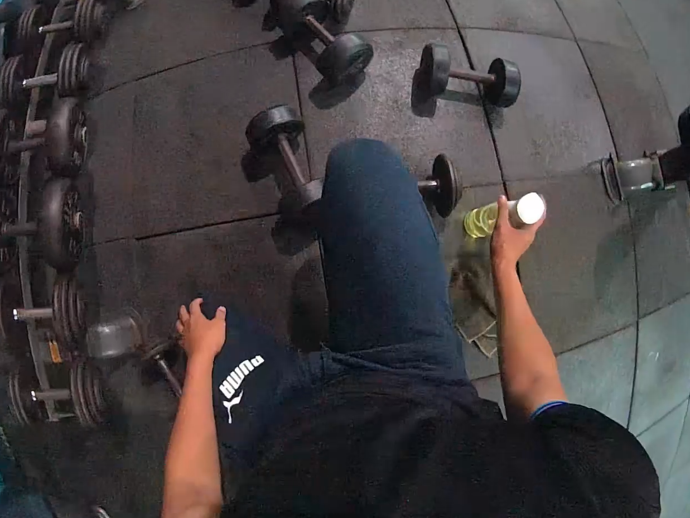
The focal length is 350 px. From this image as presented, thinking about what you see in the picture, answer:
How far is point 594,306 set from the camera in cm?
82.8

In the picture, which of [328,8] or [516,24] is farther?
[516,24]

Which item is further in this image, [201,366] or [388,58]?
[388,58]

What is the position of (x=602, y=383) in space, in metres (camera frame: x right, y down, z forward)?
(0.823, 0.403, 0.819)

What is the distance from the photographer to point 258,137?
2.473 feet

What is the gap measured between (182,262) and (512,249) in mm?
759

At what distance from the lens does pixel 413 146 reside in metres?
0.821

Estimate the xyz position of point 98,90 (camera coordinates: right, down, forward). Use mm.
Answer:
(-774, -528, 781)

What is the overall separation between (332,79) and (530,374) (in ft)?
2.487

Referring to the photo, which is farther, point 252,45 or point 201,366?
point 252,45

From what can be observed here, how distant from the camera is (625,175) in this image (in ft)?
2.567

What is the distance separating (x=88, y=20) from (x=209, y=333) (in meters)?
0.884

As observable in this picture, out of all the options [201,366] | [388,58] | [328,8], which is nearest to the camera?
[201,366]

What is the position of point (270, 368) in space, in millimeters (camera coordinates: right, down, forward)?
(-121, 180, 538)

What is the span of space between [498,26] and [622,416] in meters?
1.370

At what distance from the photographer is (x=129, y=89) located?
2.590ft

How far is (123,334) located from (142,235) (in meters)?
0.282

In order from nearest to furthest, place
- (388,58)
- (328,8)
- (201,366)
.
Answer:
(201,366) → (328,8) → (388,58)

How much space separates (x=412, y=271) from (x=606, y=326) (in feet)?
2.678

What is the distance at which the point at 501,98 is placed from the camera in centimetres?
74.4

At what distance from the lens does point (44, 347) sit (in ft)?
2.007

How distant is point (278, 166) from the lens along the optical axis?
76.6cm

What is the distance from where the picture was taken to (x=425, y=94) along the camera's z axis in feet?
2.645
